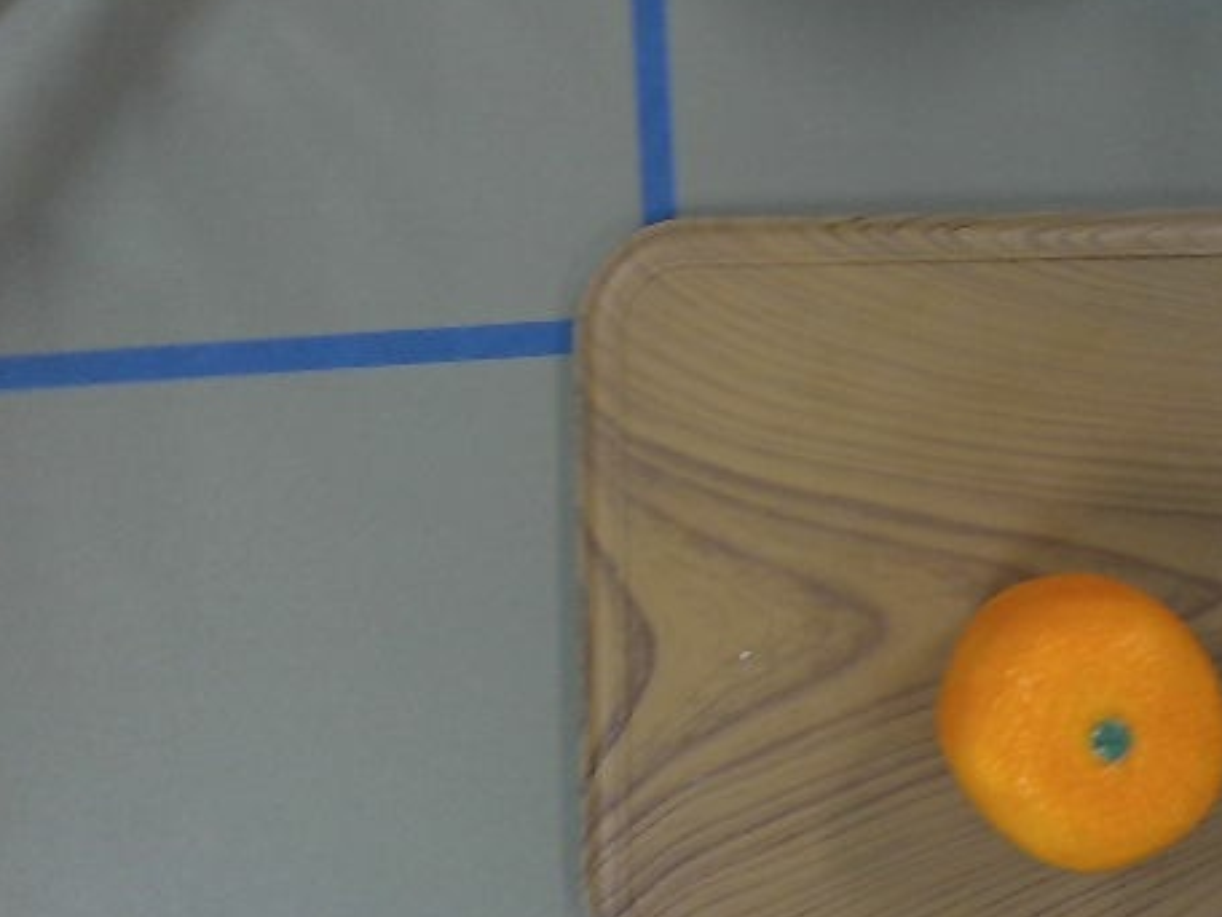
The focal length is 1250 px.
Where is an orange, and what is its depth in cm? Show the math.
Pixel: (1086, 711)
Opposite edges: (967, 797), (1199, 643)
Size in the image = √((1199 − 967)² + (797 − 643)²) = 278 px
Actual size ≈ 6.9 cm
Depth = focal length × actual size ÷ size in the image = 1250 × 6.9 ÷ 278 = 31.0 cm
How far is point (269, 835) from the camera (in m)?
0.356
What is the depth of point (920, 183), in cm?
36.0
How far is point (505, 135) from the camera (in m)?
0.360
